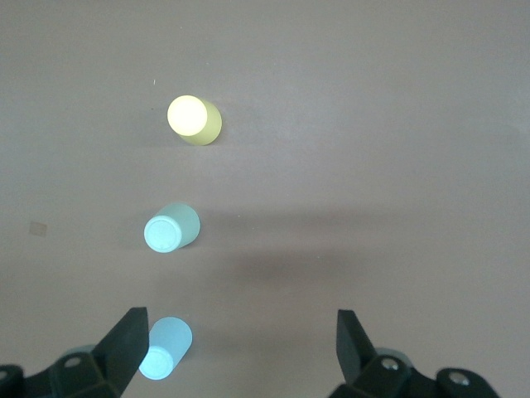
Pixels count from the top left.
Question: If this image is rotated 90 degrees counterclockwise, would the blue cup near x=174, y=227 end up above or below the gripper?
Answer: below

Question: Would a gripper nudging the blue cup near x=174, y=227 straight to the image's vertical midline push it left or right?
Answer: right

Question: Trimming the picture strip by strip from its bottom, does the yellow cup near x=194, y=118 survive longer than the blue cup near x=174, y=227?
Answer: yes

Question: If this image were a map with north pointing up, which of the blue cup near x=174, y=227 or the yellow cup near x=194, y=118 would lie further north?
Answer: the yellow cup

